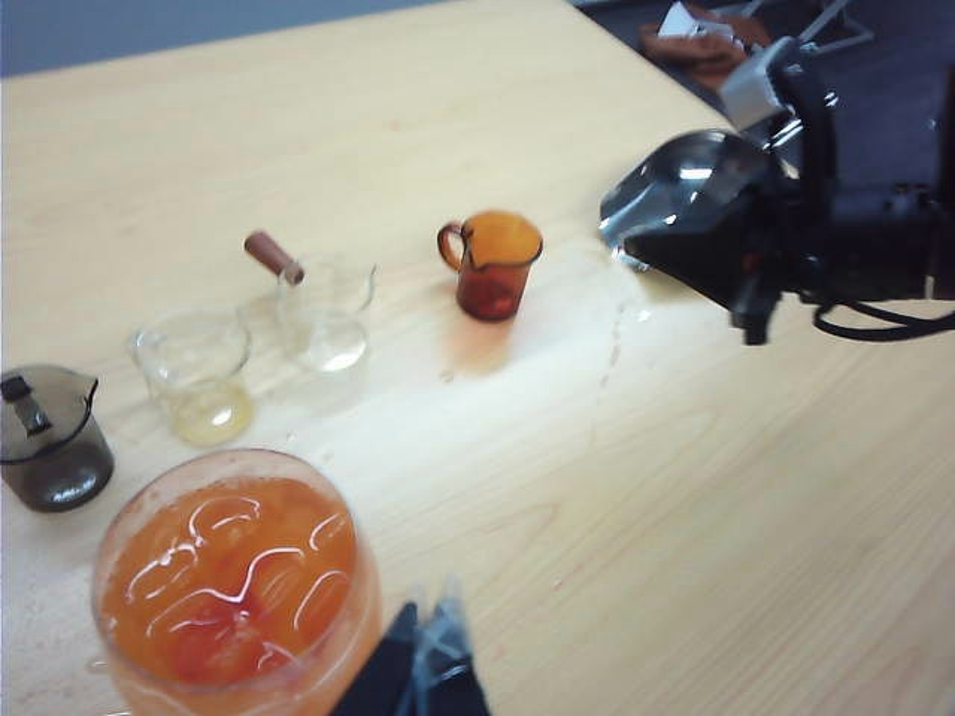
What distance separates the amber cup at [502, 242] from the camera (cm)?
Estimated at 48.7 cm.

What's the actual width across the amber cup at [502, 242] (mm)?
About 62 mm across.

